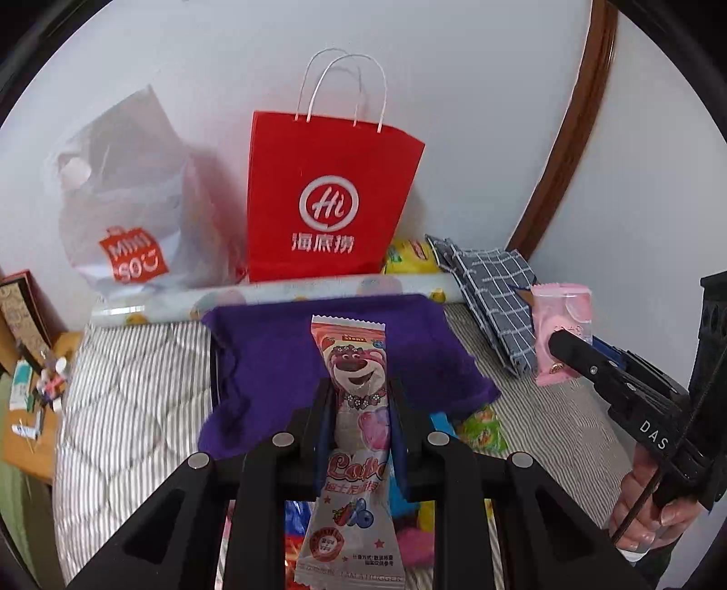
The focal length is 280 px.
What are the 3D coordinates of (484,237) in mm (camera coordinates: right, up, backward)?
(332, 206, -665)

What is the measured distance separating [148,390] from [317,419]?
311 millimetres

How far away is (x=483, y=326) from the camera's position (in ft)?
1.531

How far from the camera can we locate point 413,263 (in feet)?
1.715

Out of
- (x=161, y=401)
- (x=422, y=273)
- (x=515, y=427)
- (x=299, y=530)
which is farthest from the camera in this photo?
(x=422, y=273)

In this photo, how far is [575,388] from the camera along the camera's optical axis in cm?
42.9

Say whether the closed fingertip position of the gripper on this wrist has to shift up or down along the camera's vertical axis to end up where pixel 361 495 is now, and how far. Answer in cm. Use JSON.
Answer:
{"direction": "down", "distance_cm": 2.7}

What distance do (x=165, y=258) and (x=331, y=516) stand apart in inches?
14.15

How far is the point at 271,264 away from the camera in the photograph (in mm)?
414

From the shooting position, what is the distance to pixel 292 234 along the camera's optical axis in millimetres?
389

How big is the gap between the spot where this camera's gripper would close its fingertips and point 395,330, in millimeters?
303

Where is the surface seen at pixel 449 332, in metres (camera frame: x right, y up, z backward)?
(0.139, -0.027, -0.412)

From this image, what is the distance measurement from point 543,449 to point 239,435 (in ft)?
1.357

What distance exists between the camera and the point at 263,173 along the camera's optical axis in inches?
12.15

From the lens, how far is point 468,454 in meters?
0.066

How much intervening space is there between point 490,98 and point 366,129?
0.323 meters

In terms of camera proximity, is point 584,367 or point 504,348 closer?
point 584,367

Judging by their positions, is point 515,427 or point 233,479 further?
point 515,427

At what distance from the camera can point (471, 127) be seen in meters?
0.425

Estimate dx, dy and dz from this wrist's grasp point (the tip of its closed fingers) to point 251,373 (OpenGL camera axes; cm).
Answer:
(-13.1, -3.6, -18.9)

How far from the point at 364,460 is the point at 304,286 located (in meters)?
0.334

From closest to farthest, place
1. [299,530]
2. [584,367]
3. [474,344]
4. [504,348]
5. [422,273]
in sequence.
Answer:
[584,367] < [299,530] < [504,348] < [474,344] < [422,273]

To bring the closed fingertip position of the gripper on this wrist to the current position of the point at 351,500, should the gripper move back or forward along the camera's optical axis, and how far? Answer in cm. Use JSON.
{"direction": "back", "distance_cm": 5.0}

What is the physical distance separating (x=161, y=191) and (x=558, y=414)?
66.7cm

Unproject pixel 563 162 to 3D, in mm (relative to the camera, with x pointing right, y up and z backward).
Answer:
(514, 385, -479)

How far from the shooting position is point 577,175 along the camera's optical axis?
18.78 inches
